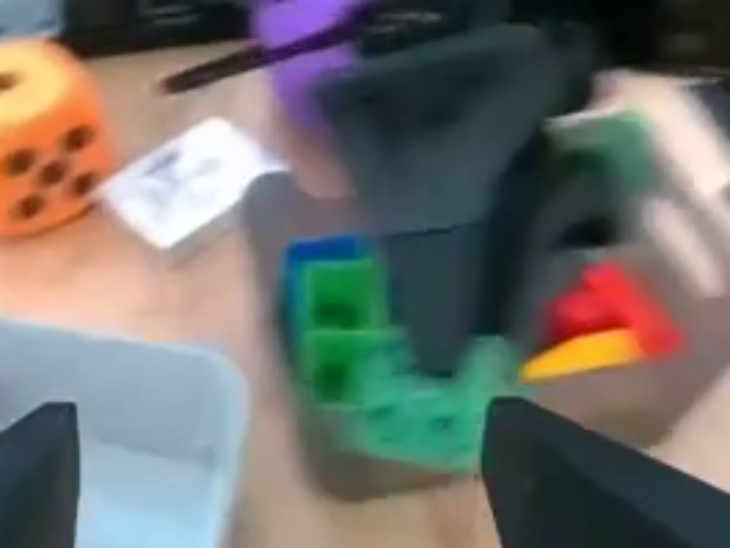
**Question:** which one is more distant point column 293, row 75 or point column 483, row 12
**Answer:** point column 293, row 75

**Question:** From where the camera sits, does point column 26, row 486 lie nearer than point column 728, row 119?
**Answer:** yep

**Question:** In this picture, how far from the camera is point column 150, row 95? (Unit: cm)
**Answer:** 57.3 cm

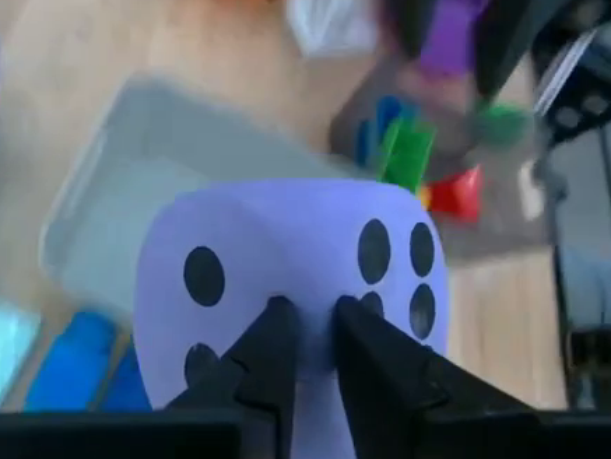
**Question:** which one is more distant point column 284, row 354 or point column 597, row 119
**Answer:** point column 597, row 119

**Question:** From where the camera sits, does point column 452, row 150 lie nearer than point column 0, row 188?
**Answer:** nope

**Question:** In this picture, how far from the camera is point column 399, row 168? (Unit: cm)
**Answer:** 35.2 cm

